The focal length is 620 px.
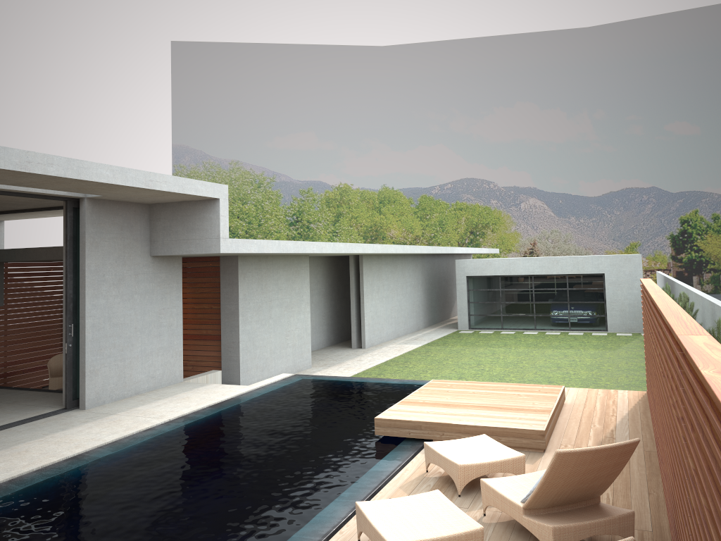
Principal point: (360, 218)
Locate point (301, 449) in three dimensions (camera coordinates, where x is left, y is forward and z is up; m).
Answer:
(0.69, 7.18, -2.67)

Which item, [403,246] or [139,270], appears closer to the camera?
[139,270]

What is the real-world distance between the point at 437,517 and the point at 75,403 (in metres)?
7.13

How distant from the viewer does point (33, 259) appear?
1211cm

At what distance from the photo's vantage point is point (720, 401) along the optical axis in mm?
1665

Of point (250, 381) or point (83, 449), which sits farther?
point (250, 381)

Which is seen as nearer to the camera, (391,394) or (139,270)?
(391,394)

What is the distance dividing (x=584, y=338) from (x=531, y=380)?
8144mm

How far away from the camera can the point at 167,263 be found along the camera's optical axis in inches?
449

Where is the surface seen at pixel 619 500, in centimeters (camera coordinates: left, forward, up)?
(-225, 542, -246)

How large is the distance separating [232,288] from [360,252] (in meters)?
3.74

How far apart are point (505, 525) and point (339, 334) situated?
16.7 m

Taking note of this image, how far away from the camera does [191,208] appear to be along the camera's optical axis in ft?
35.1

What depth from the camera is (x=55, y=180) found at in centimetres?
784

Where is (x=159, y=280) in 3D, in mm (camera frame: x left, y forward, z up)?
(3615, 11190, -1110)

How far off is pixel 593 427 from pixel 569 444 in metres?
0.84

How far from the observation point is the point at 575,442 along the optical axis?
23.4 feet

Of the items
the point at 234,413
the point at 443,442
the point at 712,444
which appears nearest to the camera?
the point at 712,444

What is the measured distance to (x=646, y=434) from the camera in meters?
7.36

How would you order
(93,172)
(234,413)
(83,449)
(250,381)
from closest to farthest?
(83,449) < (93,172) < (234,413) < (250,381)

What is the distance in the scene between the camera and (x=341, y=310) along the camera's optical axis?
21784 millimetres

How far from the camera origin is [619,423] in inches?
311

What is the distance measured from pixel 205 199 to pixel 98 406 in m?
3.67
